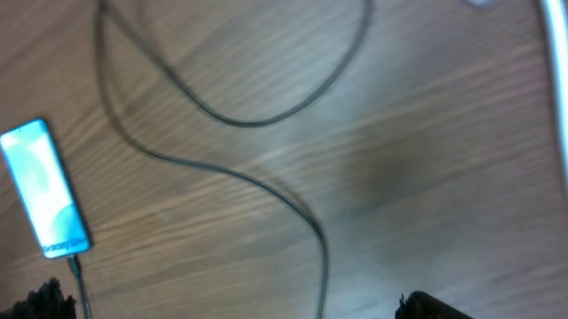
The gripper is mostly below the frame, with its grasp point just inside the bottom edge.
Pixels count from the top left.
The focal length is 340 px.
Would the gripper still be short of the phone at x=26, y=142 after advancing 14 centimetres in the direction it points? -> Yes
The gripper must shift which way to line up with the phone, left or right? -> Left
